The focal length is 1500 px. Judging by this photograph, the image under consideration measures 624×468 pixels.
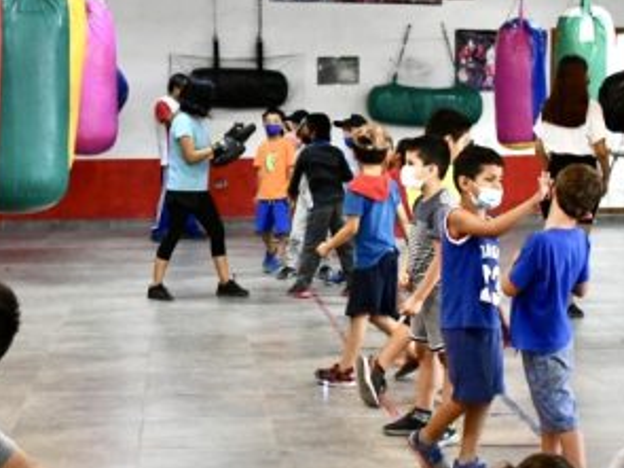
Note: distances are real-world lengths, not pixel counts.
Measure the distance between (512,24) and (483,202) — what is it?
8.32m

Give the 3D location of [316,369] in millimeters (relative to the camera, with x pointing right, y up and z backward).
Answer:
(21, -718, -7961)

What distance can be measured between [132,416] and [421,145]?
1.92 m

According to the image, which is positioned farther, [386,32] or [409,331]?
[386,32]

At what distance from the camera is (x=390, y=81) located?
1714 cm

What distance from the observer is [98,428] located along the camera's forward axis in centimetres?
657

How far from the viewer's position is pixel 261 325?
31.3ft

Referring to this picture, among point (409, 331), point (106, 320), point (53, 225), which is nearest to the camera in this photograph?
point (409, 331)

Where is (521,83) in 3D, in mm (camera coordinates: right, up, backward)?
(1800, 1298, -13274)

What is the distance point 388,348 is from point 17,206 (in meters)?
3.05

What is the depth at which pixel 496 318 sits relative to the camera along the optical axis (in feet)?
17.6

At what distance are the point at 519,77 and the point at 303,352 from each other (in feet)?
18.0

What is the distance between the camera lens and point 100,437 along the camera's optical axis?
6404 millimetres

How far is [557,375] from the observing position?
16.6 feet

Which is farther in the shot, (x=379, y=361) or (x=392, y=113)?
(x=392, y=113)

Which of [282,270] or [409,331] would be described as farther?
[282,270]

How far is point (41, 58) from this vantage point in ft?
14.1

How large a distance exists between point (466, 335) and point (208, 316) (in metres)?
4.72

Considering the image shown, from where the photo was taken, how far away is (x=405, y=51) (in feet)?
56.4

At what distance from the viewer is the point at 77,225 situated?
16876 millimetres

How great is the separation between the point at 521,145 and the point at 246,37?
432cm

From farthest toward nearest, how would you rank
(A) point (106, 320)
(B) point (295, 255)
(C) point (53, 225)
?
(C) point (53, 225) → (B) point (295, 255) → (A) point (106, 320)

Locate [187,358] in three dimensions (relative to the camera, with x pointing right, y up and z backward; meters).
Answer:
(-0.70, -0.70, -8.31)
